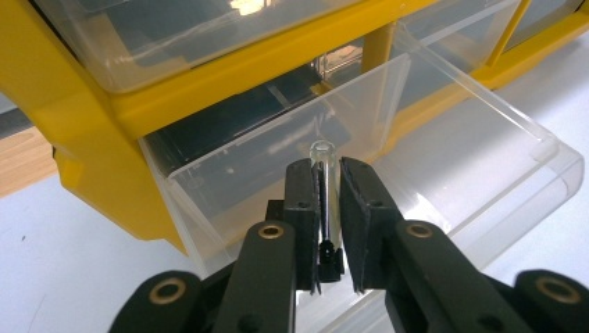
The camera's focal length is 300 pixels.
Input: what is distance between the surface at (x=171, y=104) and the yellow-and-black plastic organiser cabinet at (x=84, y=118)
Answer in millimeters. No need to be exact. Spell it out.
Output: twenty-six millimetres
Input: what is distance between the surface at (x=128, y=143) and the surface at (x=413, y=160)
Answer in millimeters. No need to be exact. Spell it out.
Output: one hundred eighty-six millimetres
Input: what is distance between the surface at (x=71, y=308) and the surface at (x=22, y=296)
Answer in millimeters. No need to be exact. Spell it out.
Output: thirty-five millimetres
